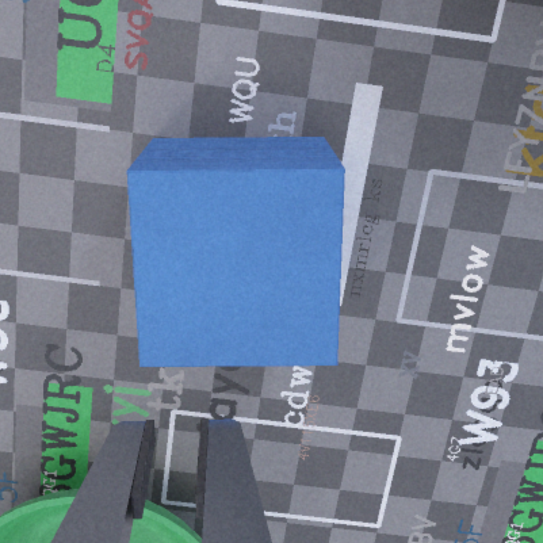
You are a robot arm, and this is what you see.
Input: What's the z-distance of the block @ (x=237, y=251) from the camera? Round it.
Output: 20 cm
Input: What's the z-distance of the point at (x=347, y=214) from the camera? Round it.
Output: 25 cm
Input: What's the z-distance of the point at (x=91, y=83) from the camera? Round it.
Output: 24 cm
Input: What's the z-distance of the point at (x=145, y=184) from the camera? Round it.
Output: 19 cm
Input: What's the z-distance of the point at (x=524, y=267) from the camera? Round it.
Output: 26 cm
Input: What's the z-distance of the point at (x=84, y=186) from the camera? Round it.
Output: 25 cm
